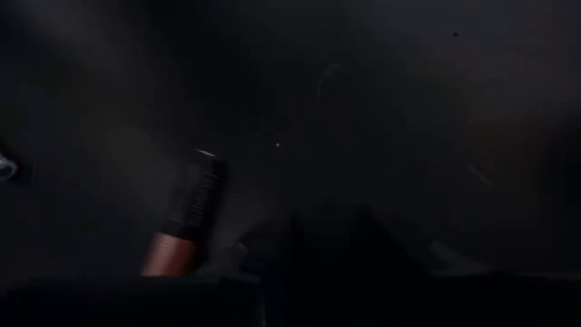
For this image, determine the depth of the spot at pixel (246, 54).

5.3 inches.

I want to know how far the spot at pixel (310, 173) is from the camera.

4.6 inches.

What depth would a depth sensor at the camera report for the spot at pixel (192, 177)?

4.7 inches.

